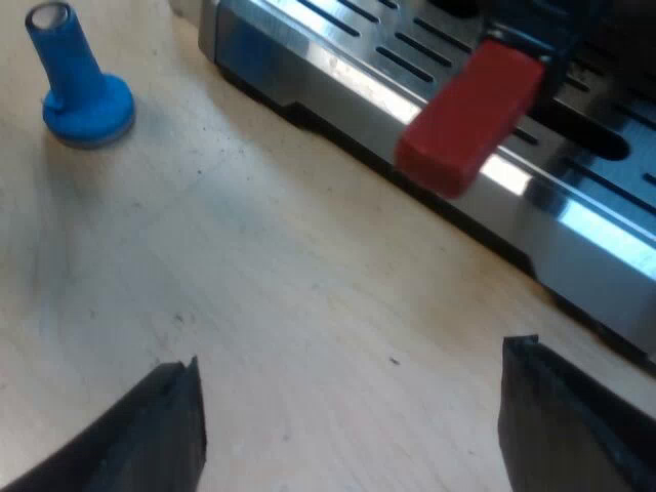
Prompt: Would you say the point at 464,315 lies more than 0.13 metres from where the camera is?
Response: Yes.

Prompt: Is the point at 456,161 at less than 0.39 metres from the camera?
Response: Yes.

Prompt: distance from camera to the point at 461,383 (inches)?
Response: 11.2 inches.

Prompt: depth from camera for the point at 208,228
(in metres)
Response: 0.332 metres.

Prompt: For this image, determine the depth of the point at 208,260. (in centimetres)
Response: 32.0 centimetres.

